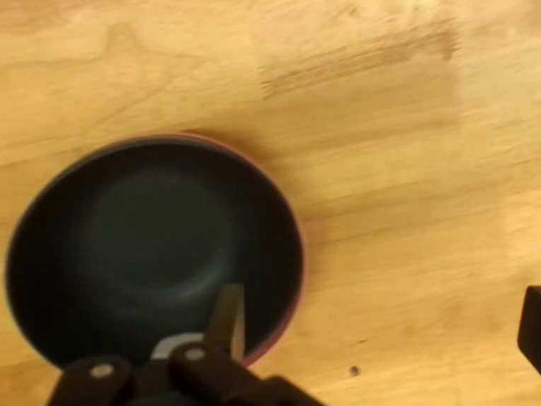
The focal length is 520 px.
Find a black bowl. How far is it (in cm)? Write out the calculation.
Location: (159, 223)
Edge pixels: (8, 254), (302, 245)
Size in the image = √((302 - 8)² + (254 - 245)²) = 294 px
Real size ≈ 19.4 cm
Depth = focal length · real size / size in the image = 520 · 19.4 / 294 = 34.3 cm
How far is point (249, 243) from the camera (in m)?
0.376
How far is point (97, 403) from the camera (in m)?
0.097
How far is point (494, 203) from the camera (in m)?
0.385
